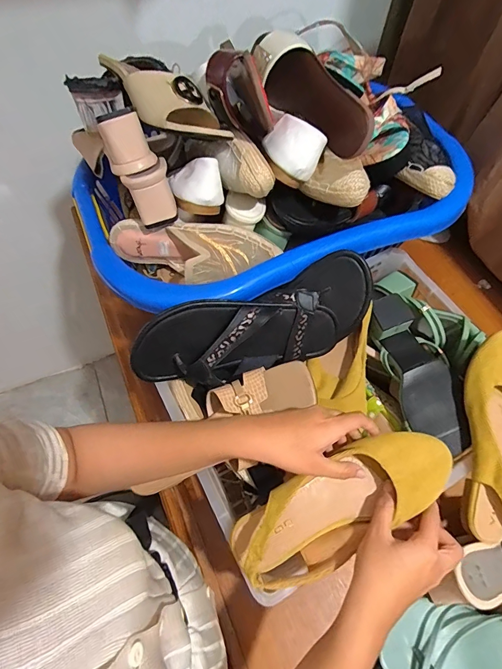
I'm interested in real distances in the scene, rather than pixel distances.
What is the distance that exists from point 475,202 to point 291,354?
456mm

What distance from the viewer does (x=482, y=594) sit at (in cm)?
39.4

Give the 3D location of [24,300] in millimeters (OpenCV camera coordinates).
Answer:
(-724, -109, 1181)

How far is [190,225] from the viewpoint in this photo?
0.49 m

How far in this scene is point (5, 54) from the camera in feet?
2.08

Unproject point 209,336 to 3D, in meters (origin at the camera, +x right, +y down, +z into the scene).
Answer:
(-0.052, 0.002, 0.468)

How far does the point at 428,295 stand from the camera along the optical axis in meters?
0.59

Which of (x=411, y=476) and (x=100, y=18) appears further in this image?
(x=100, y=18)

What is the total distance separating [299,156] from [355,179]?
7.3cm

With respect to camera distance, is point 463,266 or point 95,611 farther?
point 463,266

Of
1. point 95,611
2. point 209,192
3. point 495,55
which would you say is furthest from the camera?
point 495,55

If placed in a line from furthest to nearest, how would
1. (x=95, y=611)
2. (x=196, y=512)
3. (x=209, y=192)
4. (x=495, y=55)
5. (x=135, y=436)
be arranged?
(x=495, y=55) > (x=196, y=512) > (x=209, y=192) > (x=135, y=436) > (x=95, y=611)

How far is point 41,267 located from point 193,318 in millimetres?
842

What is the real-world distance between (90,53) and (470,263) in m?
0.89

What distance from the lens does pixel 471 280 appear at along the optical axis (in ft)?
2.53

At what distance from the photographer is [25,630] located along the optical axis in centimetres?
18.6

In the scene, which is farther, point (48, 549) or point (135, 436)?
point (135, 436)

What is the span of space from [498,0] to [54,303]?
53.25 inches

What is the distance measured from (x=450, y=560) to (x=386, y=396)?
0.26 m

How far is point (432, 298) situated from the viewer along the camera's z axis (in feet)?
1.94

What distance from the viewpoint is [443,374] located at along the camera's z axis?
0.48m

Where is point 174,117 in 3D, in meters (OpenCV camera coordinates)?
(-0.087, -0.245, 0.417)

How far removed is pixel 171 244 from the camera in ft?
1.64
